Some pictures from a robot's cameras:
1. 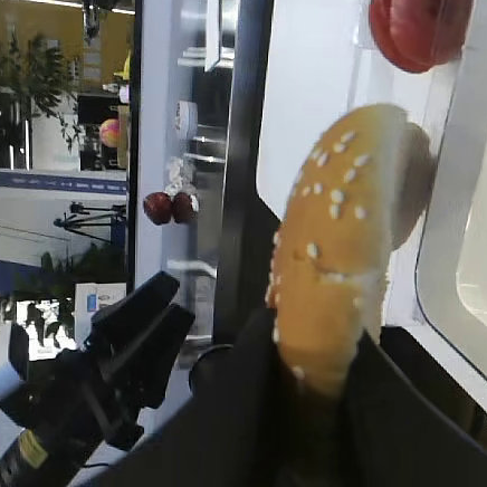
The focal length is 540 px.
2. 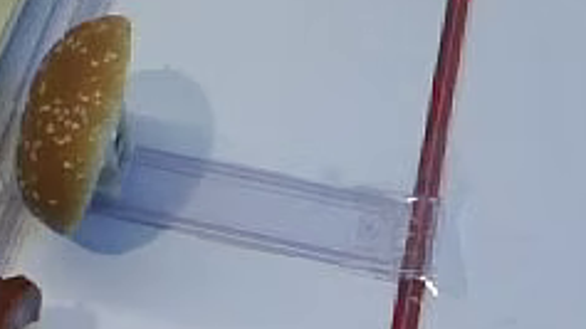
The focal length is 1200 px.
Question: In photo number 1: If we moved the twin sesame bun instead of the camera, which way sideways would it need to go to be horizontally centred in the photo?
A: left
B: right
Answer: A: left

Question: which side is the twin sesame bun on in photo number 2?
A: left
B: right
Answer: A: left

